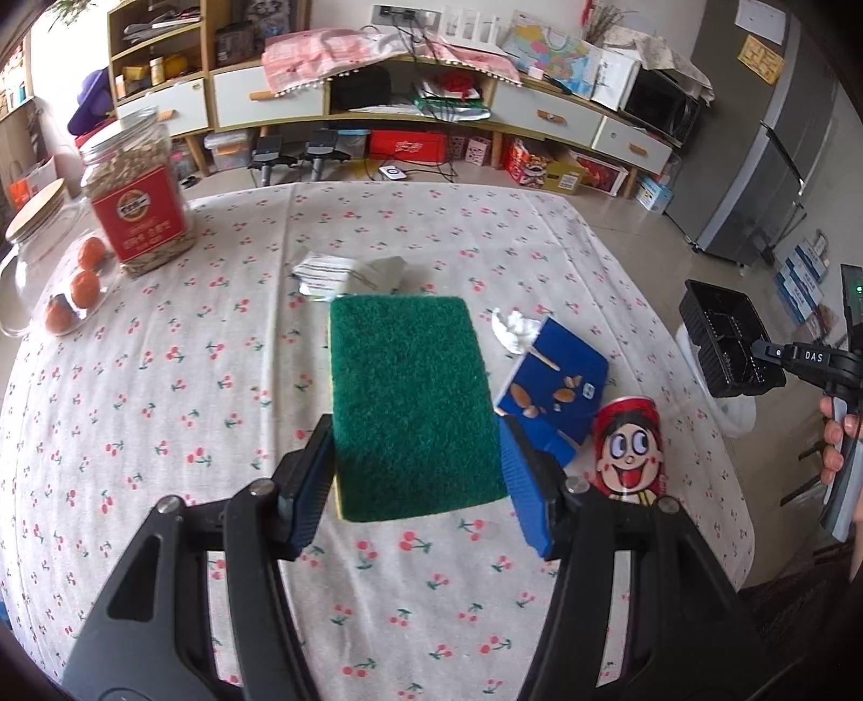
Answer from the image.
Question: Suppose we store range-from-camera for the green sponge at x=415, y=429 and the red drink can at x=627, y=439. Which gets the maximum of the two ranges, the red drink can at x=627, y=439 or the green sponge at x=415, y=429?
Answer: The red drink can.

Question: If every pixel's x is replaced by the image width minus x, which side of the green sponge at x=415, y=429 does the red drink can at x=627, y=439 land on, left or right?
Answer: Left.

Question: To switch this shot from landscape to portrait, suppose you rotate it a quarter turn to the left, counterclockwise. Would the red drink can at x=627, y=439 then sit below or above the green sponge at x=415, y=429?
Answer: Above.

